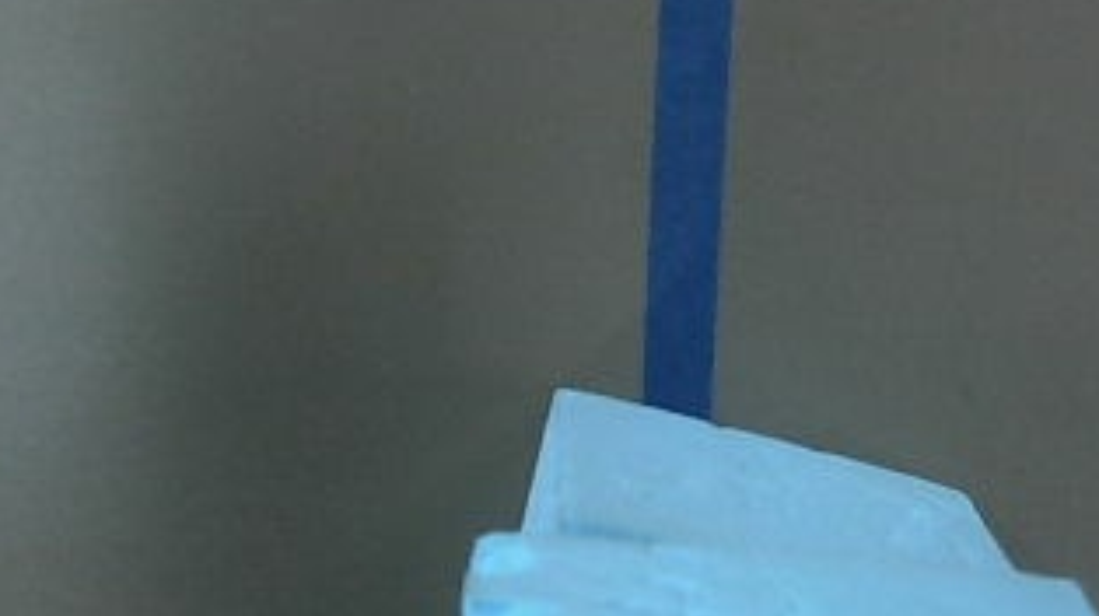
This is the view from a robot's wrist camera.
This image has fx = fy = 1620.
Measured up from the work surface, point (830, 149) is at 0.0 inches.
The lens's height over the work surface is 8.8 inches.
